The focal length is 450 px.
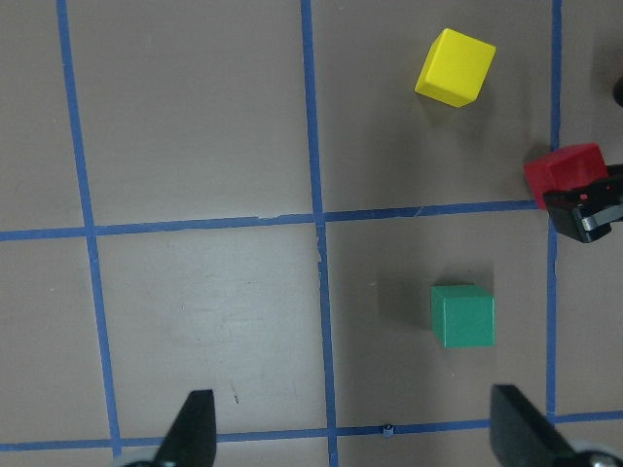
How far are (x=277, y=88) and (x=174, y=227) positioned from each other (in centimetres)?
17.7

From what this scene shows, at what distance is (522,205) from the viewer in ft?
1.52

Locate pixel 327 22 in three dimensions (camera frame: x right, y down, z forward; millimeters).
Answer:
(13, -208, 441)

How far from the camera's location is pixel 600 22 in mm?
439

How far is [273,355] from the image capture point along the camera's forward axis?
19.20 inches

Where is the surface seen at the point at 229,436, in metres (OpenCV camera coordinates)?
(-0.094, 0.223, 0.501)

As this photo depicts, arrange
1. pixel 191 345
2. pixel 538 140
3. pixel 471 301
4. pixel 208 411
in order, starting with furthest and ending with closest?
pixel 191 345 → pixel 538 140 → pixel 471 301 → pixel 208 411

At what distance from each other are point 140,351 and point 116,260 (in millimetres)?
103

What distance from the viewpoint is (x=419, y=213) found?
0.47 metres

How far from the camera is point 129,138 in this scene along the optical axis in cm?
45.7

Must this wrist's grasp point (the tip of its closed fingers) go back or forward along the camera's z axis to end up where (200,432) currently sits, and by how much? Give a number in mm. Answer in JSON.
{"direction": "back", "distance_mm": 33}

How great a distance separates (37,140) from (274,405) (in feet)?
1.22

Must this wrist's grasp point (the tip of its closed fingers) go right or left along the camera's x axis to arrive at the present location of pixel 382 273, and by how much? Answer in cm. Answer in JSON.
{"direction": "right", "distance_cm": 5.9}

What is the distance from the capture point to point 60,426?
1.642 feet

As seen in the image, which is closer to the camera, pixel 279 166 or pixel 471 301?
pixel 471 301

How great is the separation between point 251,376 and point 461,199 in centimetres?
29.1

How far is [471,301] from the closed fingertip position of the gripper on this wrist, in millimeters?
299

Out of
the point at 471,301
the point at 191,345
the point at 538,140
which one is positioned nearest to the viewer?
the point at 471,301

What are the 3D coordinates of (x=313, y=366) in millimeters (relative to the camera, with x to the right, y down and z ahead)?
(0, 142, 489)

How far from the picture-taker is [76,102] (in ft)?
1.49

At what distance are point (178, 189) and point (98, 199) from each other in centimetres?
8.4

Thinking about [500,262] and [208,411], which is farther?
[500,262]

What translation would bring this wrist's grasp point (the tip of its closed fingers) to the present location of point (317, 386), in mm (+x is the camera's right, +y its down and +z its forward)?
(-8, 108, 331)

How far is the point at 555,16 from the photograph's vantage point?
1.439ft

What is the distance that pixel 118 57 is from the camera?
1.465 feet

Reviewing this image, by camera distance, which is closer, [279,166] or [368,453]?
[279,166]

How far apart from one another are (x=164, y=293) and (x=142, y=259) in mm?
43
